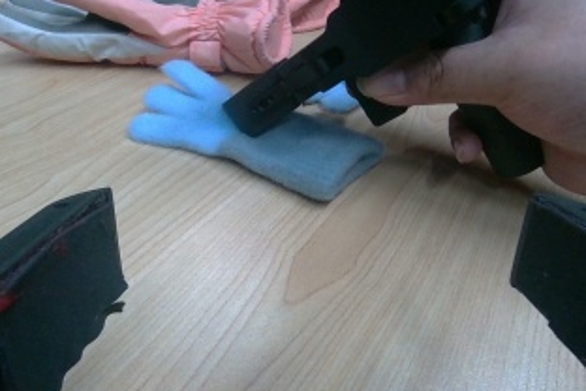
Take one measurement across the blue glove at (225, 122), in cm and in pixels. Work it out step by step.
Physical span ≈ 13.5 cm
Edge pixels: (147, 96), (367, 169)
Apparent span = √((367 − 147)² + (169 − 96)²) = 232 px
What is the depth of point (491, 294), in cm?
16.1
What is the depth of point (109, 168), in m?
0.20
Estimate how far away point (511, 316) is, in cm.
15.3
